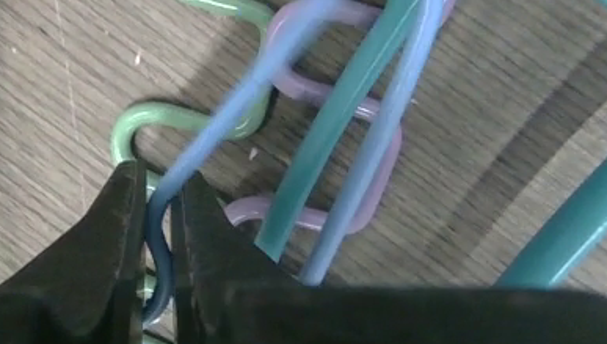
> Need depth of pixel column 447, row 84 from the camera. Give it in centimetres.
14.6 centimetres
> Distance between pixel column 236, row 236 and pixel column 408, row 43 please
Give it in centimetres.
5.0 centimetres
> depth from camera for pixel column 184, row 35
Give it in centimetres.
14.9 centimetres
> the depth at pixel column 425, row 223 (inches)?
6.2 inches
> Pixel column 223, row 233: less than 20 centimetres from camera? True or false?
true
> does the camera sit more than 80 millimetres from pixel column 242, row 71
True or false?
true
